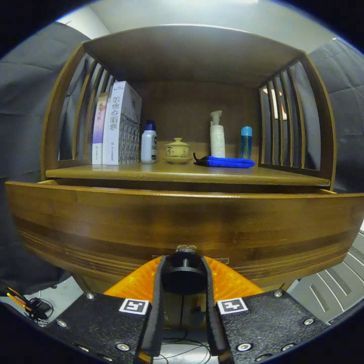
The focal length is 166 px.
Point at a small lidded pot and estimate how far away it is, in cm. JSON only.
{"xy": [177, 150], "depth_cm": 40.2}
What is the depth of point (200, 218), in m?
0.133
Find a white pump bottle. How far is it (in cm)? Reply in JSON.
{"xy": [217, 135], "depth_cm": 43.2}
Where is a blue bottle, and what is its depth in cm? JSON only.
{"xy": [246, 141], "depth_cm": 44.9}
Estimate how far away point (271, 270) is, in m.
0.140
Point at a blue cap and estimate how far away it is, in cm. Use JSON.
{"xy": [150, 125], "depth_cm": 38.1}
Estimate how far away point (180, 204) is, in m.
0.131
